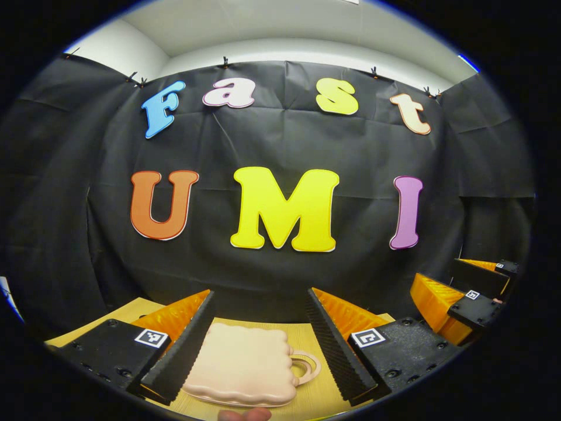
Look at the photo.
distance camera to the spot at pixel [386, 265]: 575 millimetres
distance camera to the spot at pixel [404, 132]: 586 millimetres
distance camera to the spot at pixel [255, 152]: 578 millimetres
distance camera to the spot at pixel [411, 136]: 583 millimetres
distance camera to the spot at pixel [156, 261]: 549 millimetres
